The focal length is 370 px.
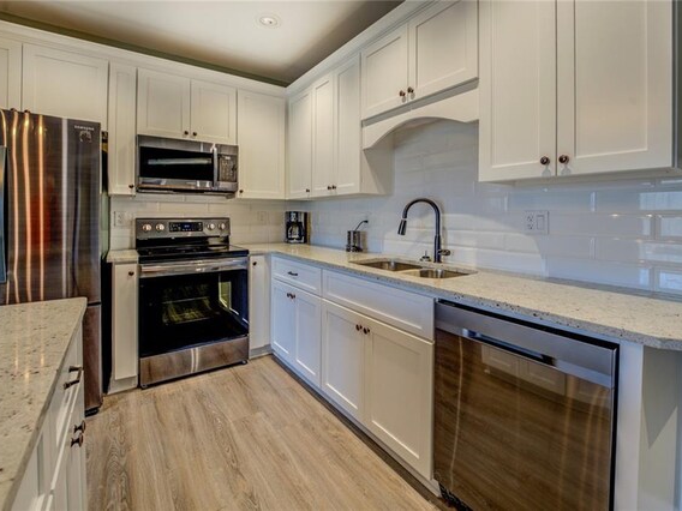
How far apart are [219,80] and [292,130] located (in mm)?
712

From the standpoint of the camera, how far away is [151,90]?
2857 millimetres

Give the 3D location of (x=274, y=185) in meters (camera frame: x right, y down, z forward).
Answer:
(-0.62, -0.66, 3.49)

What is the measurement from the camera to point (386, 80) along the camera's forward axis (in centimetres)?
223

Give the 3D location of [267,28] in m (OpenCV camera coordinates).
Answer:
(-0.53, -1.65, 2.71)

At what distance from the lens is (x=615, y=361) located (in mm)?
986

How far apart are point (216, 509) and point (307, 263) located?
4.60 feet

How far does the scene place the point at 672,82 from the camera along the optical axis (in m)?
1.11

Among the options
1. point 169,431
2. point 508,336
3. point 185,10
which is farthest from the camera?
point 185,10

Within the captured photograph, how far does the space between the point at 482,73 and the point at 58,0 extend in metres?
2.71

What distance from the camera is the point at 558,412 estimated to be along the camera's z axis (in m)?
1.11

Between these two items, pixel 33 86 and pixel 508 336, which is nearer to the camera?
pixel 508 336

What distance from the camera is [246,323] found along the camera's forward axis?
3031 mm

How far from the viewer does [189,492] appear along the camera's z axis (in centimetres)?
165

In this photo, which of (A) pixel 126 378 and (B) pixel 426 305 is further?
(A) pixel 126 378

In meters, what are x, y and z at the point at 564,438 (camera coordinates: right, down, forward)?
(0.67, 0.55, 1.10)

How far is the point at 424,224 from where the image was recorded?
93.9 inches

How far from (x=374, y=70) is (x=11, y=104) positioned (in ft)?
7.60

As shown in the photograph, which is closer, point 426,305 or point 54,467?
point 54,467

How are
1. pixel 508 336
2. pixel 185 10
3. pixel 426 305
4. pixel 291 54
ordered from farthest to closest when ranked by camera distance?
pixel 291 54 > pixel 185 10 > pixel 426 305 > pixel 508 336

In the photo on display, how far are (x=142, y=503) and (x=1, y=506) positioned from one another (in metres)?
1.46

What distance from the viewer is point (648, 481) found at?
993mm

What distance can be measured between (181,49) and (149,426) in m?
2.87
